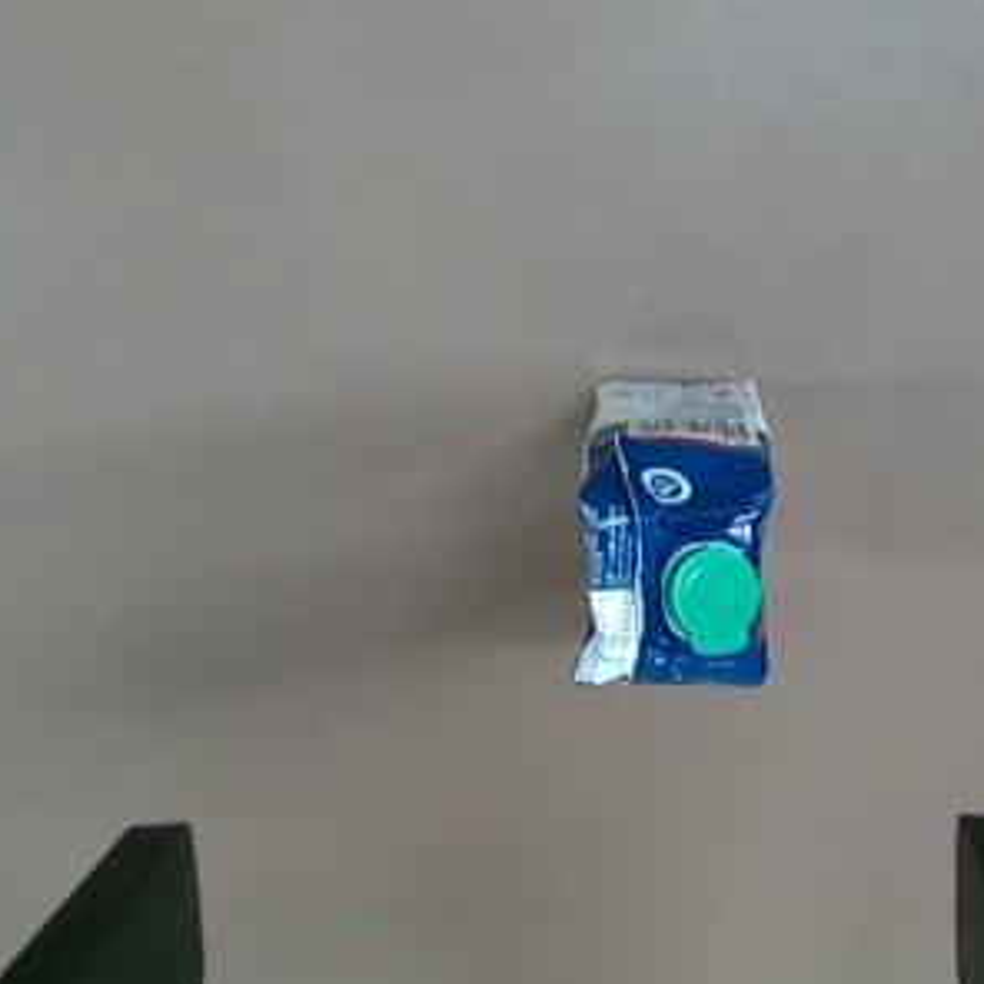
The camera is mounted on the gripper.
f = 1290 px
* **the green cap width, estimated:** 3.2 cm
* **sensor-to-green cap distance:** 42.3 cm
